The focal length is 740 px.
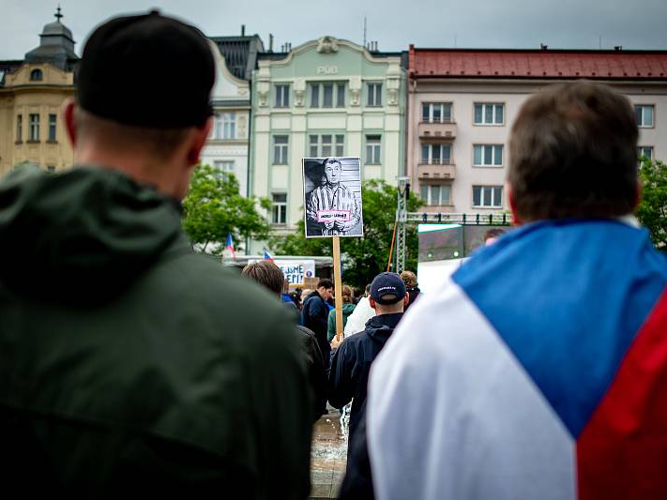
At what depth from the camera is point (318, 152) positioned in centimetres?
4064

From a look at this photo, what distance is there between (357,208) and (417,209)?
1184 inches

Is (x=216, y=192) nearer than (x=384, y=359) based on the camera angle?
No

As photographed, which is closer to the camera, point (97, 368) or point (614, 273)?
point (97, 368)

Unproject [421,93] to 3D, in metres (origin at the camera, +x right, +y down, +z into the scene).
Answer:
(4.88, -8.67, 40.65)

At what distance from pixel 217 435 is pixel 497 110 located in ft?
136

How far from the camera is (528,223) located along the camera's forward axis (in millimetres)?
1797

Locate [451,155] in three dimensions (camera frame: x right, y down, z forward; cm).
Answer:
(657, -526, 4078)

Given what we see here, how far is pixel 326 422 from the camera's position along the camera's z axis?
938cm

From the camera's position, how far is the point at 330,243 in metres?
36.5

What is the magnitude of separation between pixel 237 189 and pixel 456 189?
1211 cm

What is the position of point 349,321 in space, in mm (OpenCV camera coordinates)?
(188, 839, 8662)

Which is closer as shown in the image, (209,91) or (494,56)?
(209,91)

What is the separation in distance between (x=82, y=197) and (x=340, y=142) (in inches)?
1578

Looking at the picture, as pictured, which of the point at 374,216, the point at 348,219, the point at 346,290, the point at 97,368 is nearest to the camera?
the point at 97,368

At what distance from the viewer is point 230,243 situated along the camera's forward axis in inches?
1073

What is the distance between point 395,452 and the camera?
1.74 metres

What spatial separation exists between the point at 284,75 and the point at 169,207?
41022 millimetres

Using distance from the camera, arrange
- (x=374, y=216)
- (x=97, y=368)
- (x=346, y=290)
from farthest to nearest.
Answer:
(x=374, y=216) > (x=346, y=290) > (x=97, y=368)

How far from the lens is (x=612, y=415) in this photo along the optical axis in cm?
159

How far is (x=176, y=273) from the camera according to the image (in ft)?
4.39

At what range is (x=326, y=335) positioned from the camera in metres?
11.5

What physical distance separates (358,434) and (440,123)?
127 feet
